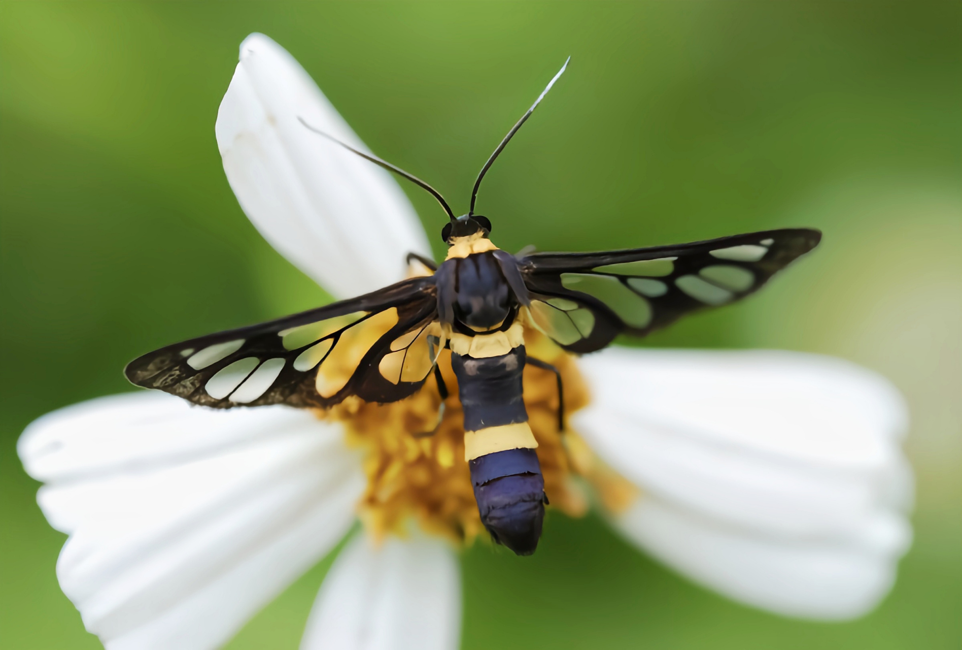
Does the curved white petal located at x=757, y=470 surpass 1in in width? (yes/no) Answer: no
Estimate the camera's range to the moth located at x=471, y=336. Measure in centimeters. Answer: 5.0
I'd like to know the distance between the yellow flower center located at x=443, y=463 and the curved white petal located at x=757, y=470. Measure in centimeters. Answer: 1.5
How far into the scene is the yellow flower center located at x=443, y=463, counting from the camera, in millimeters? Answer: 54
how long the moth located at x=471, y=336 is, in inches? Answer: 1.1
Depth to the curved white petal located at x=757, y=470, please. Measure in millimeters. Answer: 59
